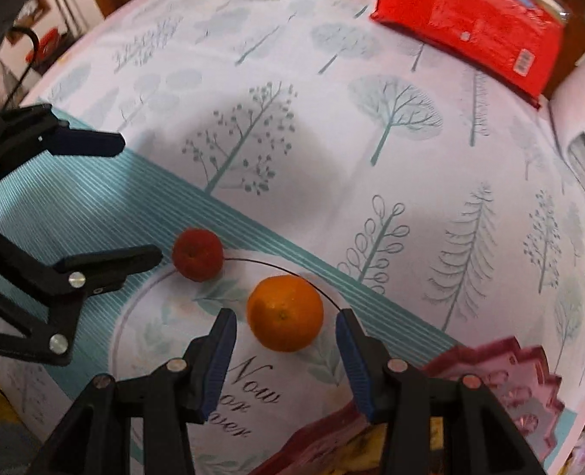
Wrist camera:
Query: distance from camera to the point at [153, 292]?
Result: 16.9 centimeters.
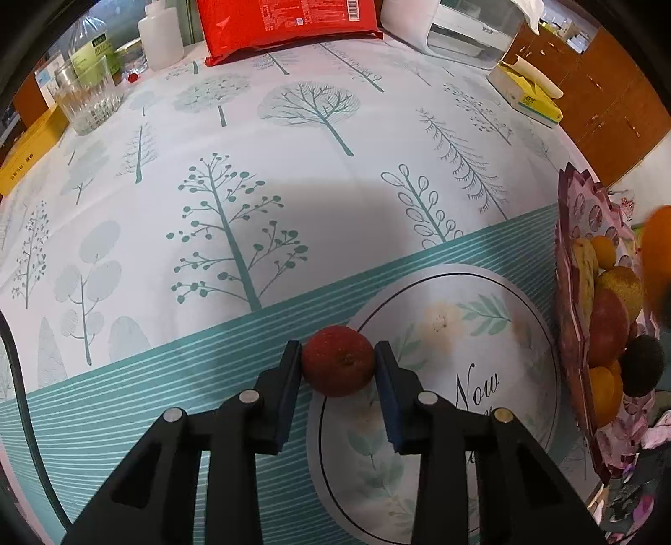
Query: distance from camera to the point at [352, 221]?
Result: 15.8 centimeters.
